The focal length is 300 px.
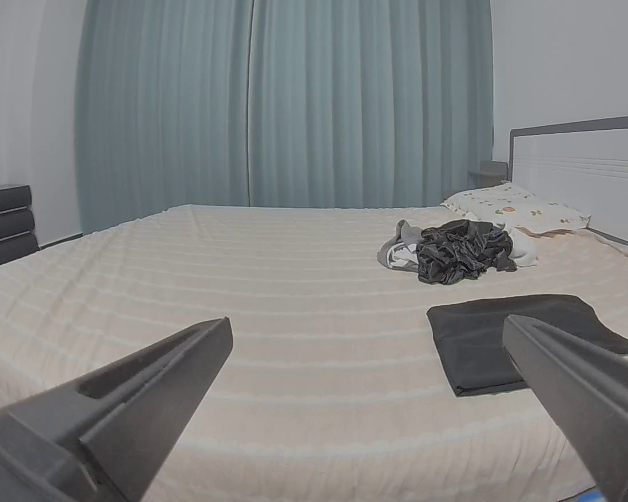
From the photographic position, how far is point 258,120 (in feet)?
6.05

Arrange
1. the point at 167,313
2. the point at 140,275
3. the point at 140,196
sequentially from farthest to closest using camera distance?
the point at 140,196, the point at 140,275, the point at 167,313

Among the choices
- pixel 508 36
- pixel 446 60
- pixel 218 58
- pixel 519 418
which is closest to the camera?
pixel 519 418

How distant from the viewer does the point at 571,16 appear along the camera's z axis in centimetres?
69.0

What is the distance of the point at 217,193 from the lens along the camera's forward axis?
2034 millimetres

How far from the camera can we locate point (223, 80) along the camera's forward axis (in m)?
1.78

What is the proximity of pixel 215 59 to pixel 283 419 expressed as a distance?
2127 mm

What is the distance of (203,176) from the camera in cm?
200.8

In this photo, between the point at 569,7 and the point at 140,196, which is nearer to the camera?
the point at 569,7

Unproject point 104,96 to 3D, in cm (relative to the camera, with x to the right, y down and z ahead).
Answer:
(-172.6, -110.3, 192.8)

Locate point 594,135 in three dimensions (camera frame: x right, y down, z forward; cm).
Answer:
(104.2, -37.5, 74.5)

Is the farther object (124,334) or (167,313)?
(167,313)

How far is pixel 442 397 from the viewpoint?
37.4 centimetres

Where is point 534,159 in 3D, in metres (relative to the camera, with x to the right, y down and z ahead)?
(1.104, -0.416, 1.186)

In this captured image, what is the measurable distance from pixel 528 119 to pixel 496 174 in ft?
1.37

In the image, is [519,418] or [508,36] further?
[508,36]

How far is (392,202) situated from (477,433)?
1.71 metres

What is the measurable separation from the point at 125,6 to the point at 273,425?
113.10 inches

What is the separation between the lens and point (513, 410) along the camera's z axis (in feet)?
1.06

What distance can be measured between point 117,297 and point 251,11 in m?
1.95

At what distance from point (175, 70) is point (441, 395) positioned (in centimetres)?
234.5

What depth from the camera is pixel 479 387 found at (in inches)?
14.40

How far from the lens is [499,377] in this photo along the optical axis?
365mm
